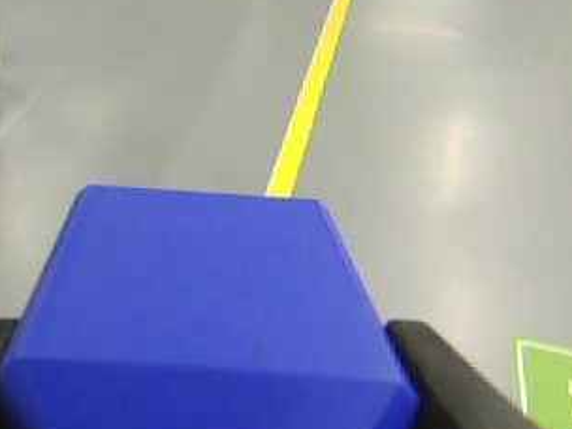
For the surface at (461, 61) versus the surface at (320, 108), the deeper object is the surface at (461, 61).
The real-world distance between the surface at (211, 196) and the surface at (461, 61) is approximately 2.82 metres.
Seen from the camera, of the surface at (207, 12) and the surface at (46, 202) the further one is the surface at (207, 12).
